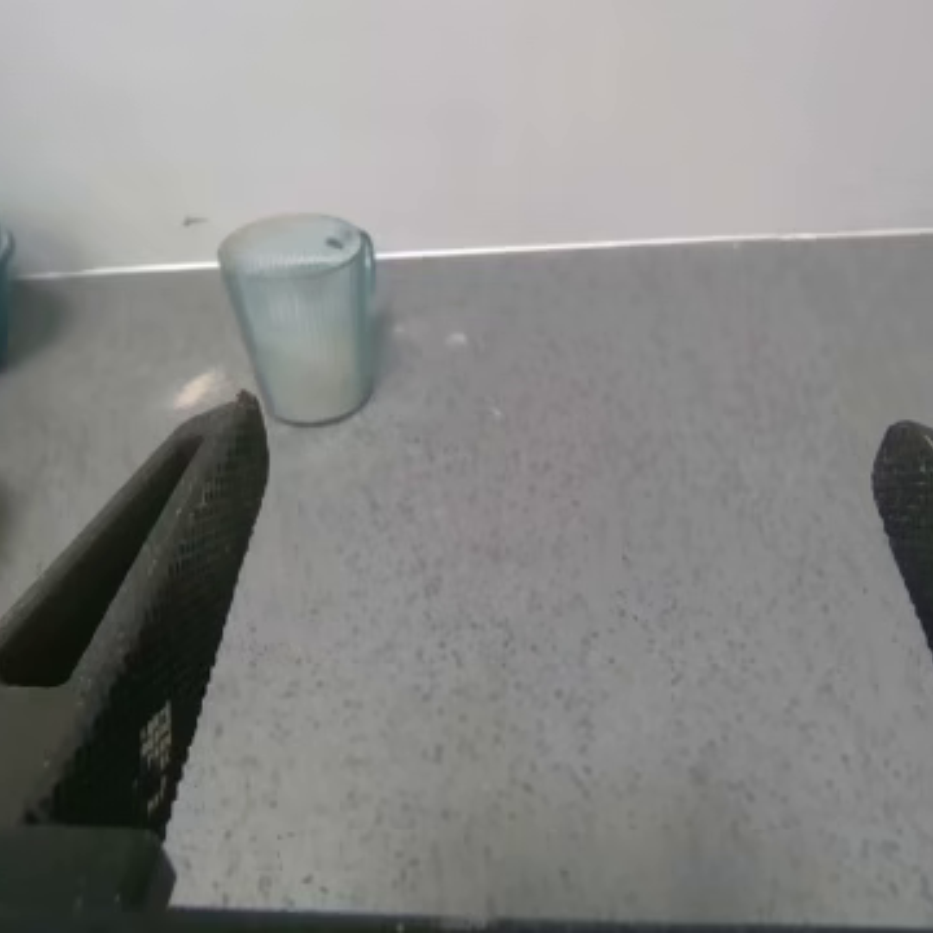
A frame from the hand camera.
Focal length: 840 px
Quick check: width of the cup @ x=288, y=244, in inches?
3.0 inches

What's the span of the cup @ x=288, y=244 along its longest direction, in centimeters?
12.9 centimeters

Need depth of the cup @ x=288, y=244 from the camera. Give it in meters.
0.521 meters

